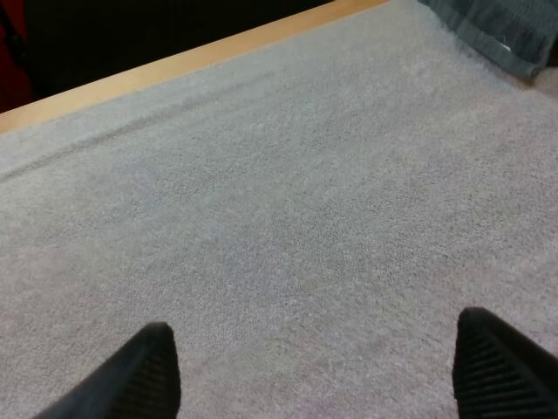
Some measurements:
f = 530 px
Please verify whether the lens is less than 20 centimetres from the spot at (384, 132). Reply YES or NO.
NO
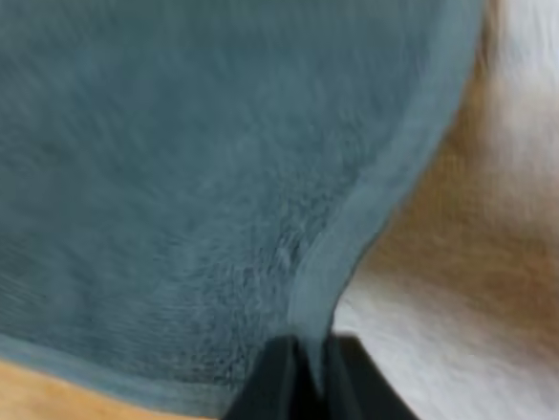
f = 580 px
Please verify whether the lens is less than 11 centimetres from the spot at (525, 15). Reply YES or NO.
NO
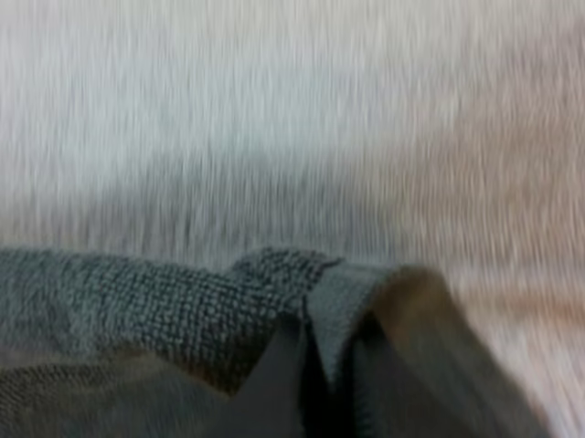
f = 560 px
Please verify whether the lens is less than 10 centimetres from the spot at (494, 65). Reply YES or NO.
NO
